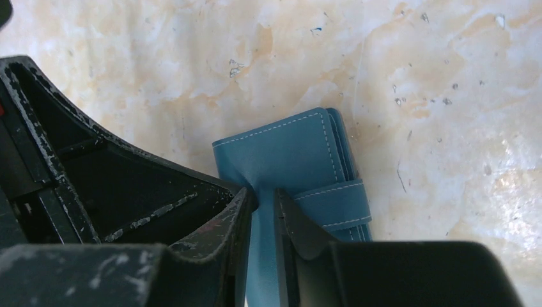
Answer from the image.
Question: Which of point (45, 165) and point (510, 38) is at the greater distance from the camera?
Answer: point (510, 38)

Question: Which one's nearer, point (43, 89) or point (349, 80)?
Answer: point (43, 89)

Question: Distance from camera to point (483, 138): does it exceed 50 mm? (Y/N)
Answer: Y.

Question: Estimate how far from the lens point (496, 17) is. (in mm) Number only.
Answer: 122

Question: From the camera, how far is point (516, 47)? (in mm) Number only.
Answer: 119

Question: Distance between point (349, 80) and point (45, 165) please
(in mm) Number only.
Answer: 141

